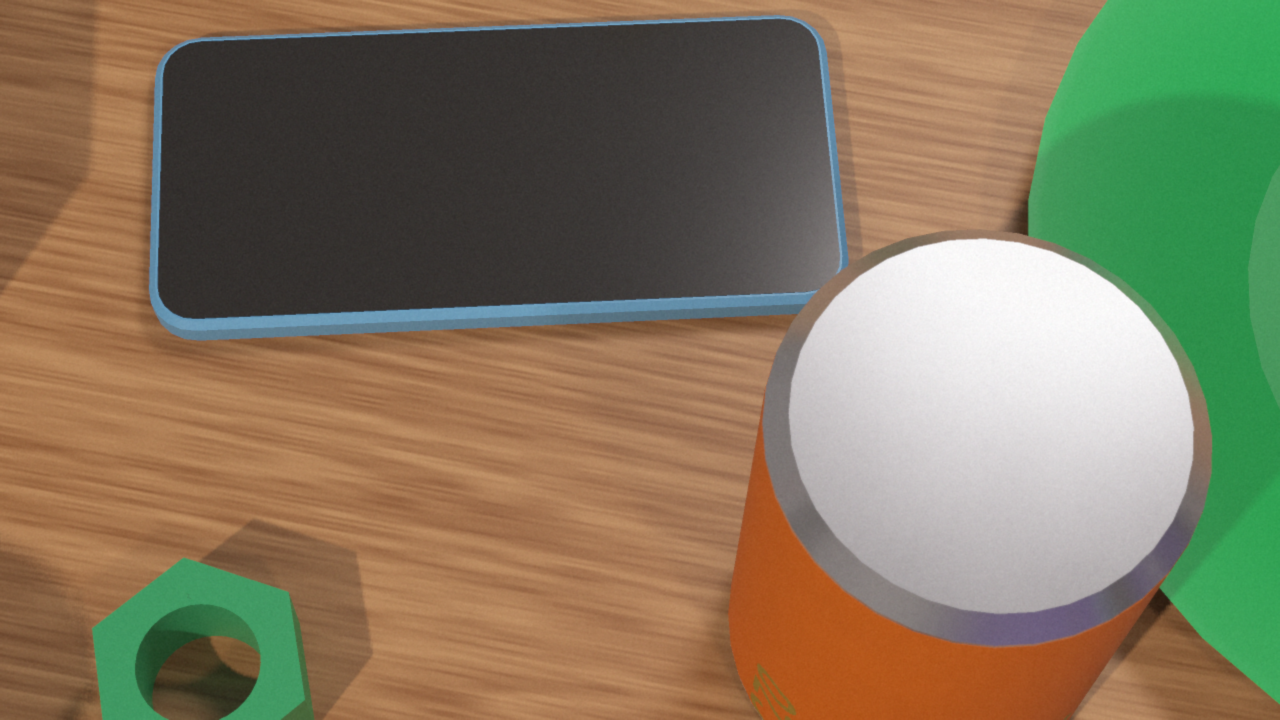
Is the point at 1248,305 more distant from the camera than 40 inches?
no
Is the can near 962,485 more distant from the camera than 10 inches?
yes
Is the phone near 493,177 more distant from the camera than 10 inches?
yes
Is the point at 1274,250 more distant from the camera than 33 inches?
no
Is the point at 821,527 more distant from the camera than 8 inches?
yes
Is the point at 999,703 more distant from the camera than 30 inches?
no
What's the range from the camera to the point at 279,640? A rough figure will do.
18 inches
